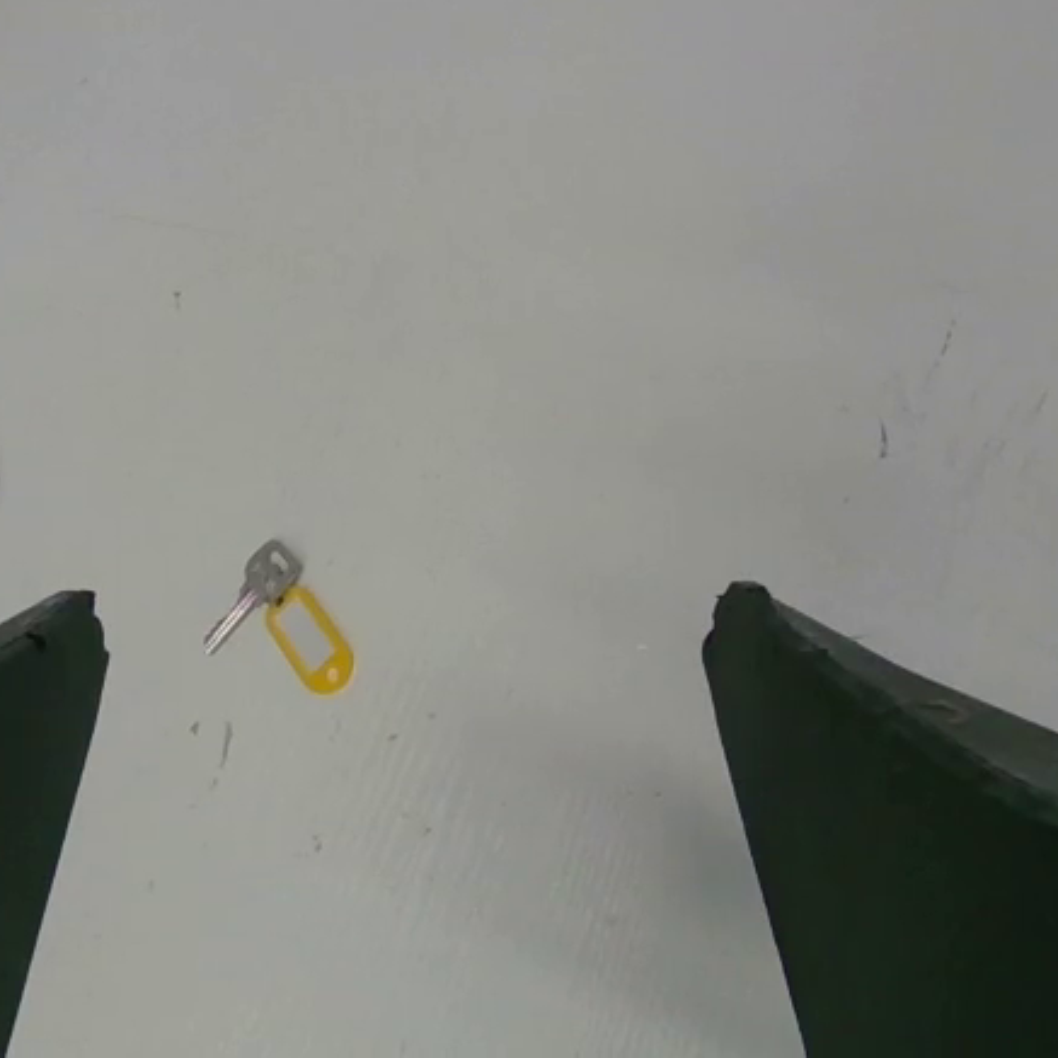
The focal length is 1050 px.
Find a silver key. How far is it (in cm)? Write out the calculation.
Position in the image: (272, 572)
Edge pixels: (205, 637), (291, 552)
Size in pixels = √((291 − 205)² + (637 − 552)²) = 121 px
Actual size ≈ 5.0 cm
Distance = focal length × actual size / size in pixels = 1050 × 5.0 / 121 = 43.4 cm
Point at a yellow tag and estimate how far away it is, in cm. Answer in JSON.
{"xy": [323, 669], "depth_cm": 40.4}
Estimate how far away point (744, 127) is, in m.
0.416
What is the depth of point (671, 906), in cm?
32.9
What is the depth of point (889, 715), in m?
0.094
